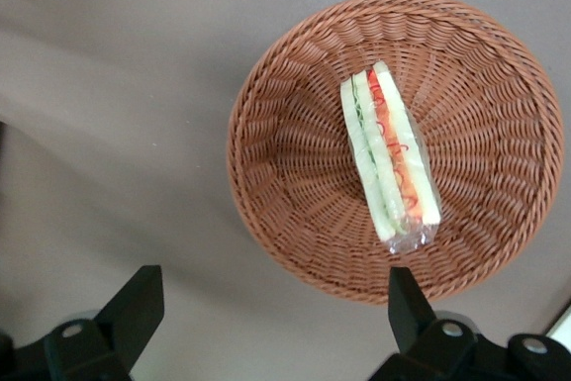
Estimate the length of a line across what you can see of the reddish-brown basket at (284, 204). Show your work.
Real size ≈ 29.1 cm
Opposite edges: (228, 148), (563, 148)
Apparent size = 563 - 228 = 335 px
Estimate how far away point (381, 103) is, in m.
0.319
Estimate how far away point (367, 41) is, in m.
0.355
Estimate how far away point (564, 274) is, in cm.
41.5
